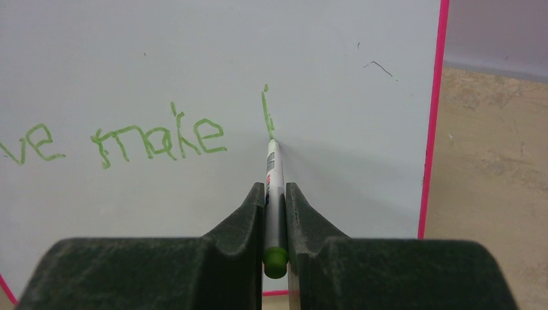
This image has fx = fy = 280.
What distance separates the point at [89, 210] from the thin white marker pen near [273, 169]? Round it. I get 19 centimeters.
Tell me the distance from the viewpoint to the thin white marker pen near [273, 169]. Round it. The depth is 17 centimeters.
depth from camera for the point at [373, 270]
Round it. 3 centimeters or so.
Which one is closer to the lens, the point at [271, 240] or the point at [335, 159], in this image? The point at [271, 240] is nearer.
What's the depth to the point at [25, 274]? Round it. It's about 27 centimeters away.
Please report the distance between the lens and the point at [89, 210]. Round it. Looks like 25 centimeters.
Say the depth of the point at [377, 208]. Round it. Around 24 centimeters.
